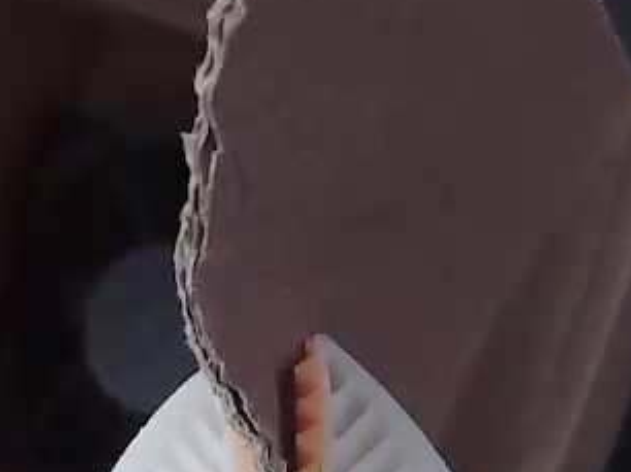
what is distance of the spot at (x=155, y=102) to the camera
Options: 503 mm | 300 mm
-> 300 mm
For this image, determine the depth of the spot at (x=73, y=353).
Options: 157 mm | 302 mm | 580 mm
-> 302 mm
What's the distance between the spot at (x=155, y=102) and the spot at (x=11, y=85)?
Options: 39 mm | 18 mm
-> 39 mm
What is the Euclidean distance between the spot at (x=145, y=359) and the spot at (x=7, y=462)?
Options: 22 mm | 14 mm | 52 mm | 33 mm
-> 52 mm
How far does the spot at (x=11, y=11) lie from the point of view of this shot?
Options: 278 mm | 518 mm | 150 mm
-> 278 mm
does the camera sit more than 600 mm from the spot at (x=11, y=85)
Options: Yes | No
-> No
